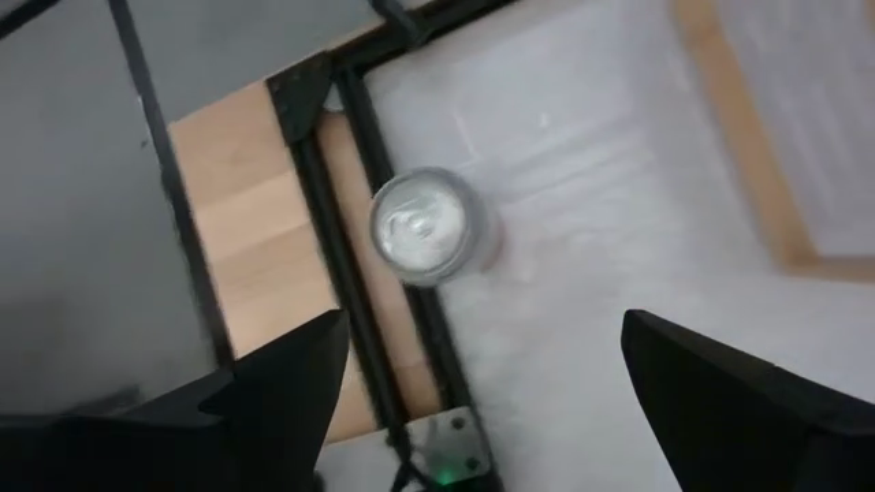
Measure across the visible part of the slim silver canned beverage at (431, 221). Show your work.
Actual span: about 5.8 cm
Opposite edges: (414, 171), (450, 277)
Span in pixels = sqrt((450 - 414)^2 + (277 - 171)^2) = 112 px
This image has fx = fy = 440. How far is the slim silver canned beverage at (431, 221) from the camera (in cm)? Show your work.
Distance from the camera = focal length * actual span / span in pixels = 440 * 5.8 / 112 = 22.8 cm
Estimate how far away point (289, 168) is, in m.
0.349
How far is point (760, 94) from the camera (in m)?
0.295
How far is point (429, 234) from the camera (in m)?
0.216
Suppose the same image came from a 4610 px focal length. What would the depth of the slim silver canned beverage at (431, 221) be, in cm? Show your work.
Distance from the camera = focal length * actual span / span in pixels = 4610 * 5.8 / 112 = 238.7 cm
